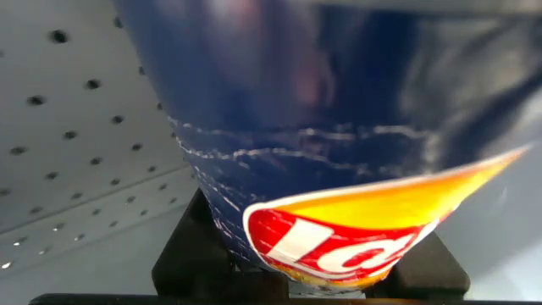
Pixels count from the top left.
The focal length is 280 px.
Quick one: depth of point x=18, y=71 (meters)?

0.110 meters.

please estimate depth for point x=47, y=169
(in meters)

0.152 meters.

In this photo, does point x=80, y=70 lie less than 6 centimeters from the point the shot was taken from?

No.

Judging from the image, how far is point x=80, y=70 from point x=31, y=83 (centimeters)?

1.9 centimeters.

